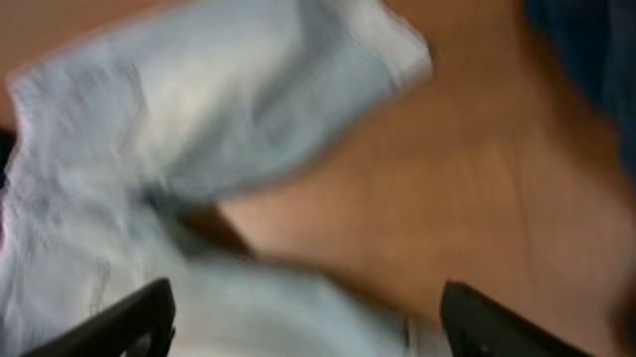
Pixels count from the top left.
Q1. So how far away from us is the point at (363, 320) in this picture? Report lengths in centimeters. A rough figure will do.
A1. 24 centimeters.

Q2. Identify the one closer to the camera: the shorts at (199, 118) or the point at (559, 139).
A2. That would be the point at (559, 139).

Q3. Please tell me the depth of the point at (551, 170) as seen from the camera. Report lengths in centimeters. A rough figure will do.
A3. Roughly 21 centimeters.

Q4. Is the point at (304, 46) or the point at (581, 88) the nearer one?
A4. It looks like the point at (581, 88) is nearer.

Q5. From where this photo was taken, how far away is the point at (315, 22)? Report lengths in centimeters. A rough figure will do.
A5. It's 29 centimeters away.

